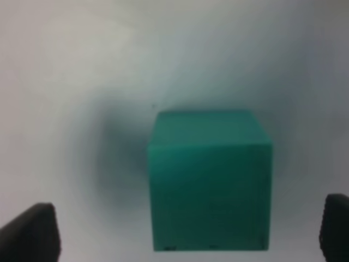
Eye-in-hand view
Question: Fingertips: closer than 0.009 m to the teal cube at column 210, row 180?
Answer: No

